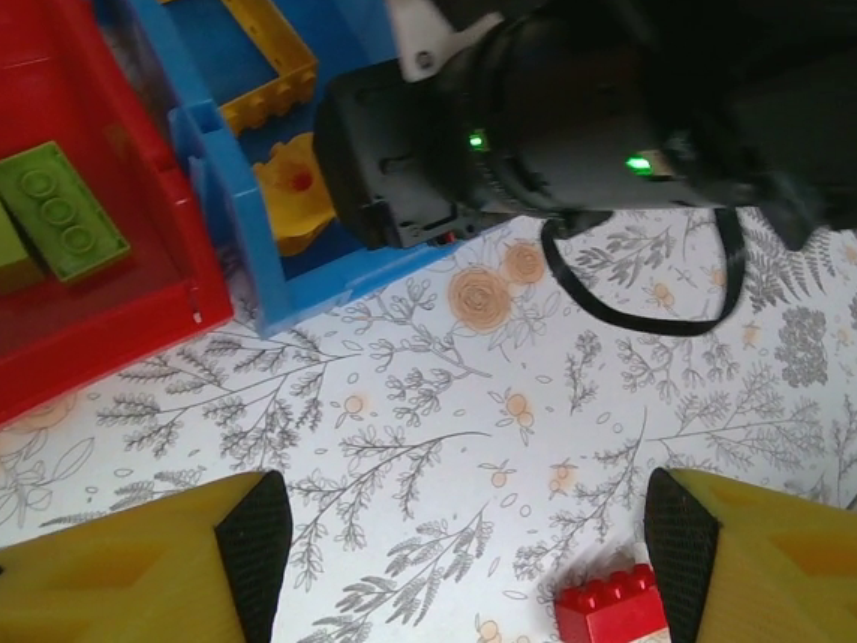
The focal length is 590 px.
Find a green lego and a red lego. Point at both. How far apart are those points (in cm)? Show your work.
Green lego: at (59, 209), depth ≈ 26.7 cm
Red lego: at (616, 606), depth ≈ 28.9 cm
Gap in the image plane ≈ 32.8 cm
Depth gap = 28.9 - 26.7 = 2.2 cm
Total distance = √(gap in the image plane² + depth gap²) = √(32.8² + 2.2²) = 32.9 cm
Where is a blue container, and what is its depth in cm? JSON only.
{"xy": [197, 119], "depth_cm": 20.4}
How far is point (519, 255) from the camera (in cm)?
36.6
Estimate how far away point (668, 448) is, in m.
0.365
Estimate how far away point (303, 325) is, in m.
0.305
